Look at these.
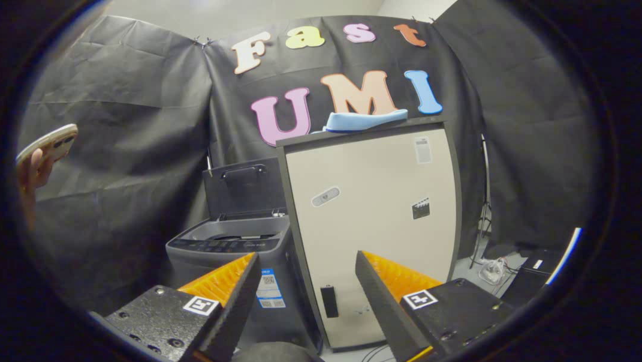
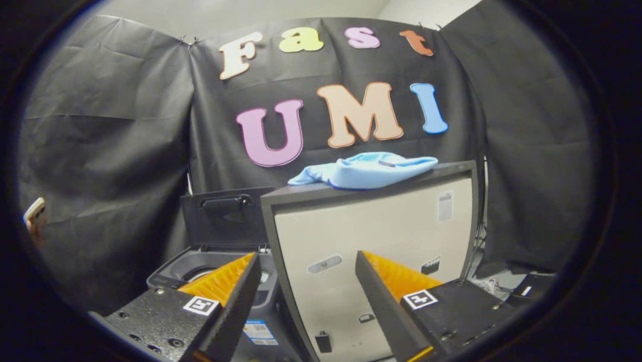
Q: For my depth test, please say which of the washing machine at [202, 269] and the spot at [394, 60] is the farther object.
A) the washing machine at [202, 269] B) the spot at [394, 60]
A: B
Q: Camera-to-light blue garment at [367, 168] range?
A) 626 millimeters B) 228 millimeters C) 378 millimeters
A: B
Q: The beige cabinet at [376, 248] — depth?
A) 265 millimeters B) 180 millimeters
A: A
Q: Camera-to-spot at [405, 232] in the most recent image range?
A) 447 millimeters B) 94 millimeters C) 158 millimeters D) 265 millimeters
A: D
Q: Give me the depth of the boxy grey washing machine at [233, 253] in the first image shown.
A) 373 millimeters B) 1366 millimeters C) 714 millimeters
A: A
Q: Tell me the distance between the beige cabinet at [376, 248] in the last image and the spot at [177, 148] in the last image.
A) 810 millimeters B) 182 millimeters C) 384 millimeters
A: A
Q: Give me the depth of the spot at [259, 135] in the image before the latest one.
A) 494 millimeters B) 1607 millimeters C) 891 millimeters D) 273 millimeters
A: C
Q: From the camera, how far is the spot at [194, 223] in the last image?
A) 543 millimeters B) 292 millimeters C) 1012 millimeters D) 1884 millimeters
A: A
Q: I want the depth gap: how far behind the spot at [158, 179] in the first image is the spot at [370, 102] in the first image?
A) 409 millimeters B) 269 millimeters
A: B
